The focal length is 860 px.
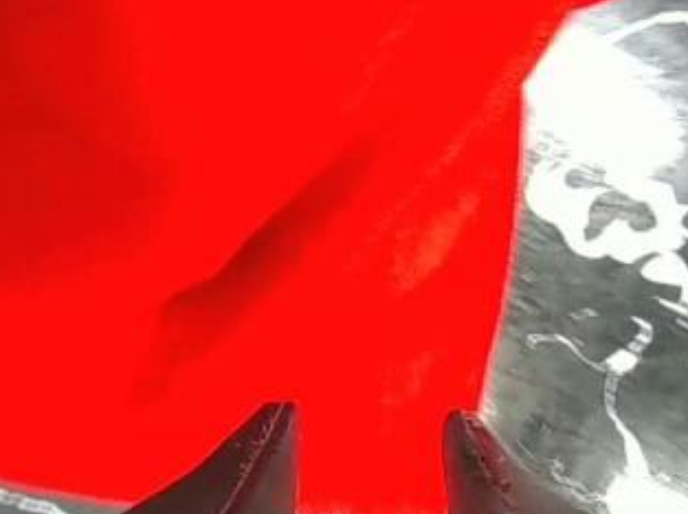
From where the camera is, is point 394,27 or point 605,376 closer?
point 394,27

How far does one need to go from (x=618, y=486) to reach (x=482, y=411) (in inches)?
2.04

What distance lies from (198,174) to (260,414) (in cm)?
7.5

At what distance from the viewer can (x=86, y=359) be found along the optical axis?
21.0 centimetres

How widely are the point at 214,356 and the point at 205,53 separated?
2.83 inches

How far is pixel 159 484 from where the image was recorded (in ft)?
0.73

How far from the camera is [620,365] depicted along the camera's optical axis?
0.756 feet

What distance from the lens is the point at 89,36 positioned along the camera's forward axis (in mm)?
187

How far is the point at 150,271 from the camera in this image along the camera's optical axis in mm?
204

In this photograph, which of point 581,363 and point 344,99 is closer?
point 344,99

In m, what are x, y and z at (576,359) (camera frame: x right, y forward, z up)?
(0.063, 0.228, -0.028)

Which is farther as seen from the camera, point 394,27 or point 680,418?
point 680,418

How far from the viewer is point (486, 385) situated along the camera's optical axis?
0.746 ft

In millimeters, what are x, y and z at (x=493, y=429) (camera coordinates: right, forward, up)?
(41, 232, -48)

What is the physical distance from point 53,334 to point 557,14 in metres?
0.14

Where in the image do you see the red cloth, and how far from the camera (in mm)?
[113, 119], 193 mm

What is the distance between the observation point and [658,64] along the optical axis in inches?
8.04

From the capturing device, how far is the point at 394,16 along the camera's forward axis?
0.19 metres
